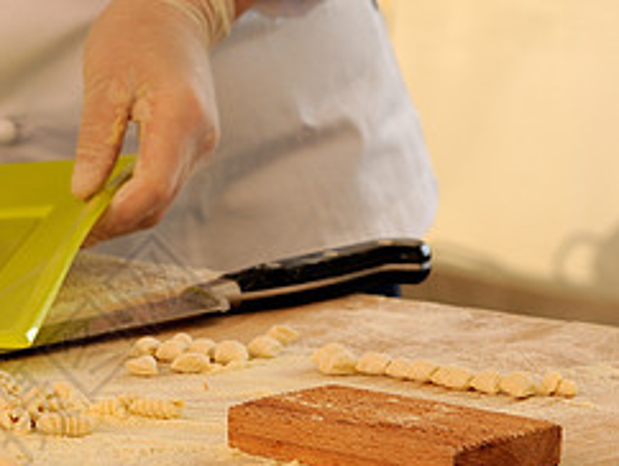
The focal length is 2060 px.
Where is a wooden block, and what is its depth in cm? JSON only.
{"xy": [395, 439], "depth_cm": 88.2}
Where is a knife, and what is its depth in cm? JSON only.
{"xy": [205, 300], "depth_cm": 122.6}
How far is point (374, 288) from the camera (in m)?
1.29
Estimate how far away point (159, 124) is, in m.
1.22
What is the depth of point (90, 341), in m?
1.18
